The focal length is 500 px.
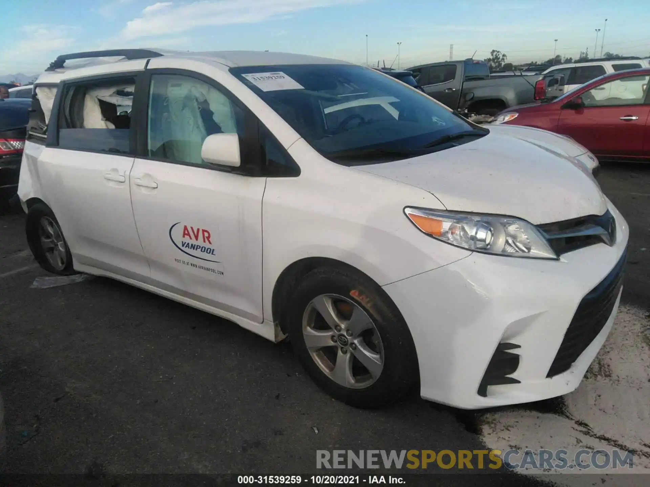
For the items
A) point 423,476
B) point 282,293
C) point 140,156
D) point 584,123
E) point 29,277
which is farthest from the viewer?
point 584,123

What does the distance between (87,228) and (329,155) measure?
221 cm

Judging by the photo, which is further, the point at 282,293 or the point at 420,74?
the point at 420,74

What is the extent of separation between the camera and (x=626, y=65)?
39.2 feet

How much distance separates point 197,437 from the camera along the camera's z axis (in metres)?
2.45

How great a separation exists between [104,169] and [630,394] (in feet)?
11.2

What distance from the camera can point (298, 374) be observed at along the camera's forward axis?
2.91m

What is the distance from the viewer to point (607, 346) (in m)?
2.95

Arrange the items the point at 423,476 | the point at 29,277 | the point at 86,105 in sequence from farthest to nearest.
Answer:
the point at 29,277 > the point at 86,105 > the point at 423,476

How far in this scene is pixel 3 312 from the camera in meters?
3.98

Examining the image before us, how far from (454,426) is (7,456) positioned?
2.14 m

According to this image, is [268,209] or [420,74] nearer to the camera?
[268,209]

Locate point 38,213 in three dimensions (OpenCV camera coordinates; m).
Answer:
(-2.47, -0.26, 4.32)

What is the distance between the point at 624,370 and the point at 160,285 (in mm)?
2839

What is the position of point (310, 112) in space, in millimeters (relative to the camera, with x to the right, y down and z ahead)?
(-78, -727, 2773)

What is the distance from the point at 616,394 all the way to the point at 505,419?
61cm

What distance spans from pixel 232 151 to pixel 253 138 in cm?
15

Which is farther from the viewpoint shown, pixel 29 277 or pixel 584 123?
pixel 584 123

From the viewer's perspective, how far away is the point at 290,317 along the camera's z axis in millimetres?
2621

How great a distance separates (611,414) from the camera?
2.41 m

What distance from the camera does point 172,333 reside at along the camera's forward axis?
3471 millimetres

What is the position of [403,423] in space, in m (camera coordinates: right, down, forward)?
(0.38, 0.88, 2.46)

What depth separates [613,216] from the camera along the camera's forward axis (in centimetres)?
270
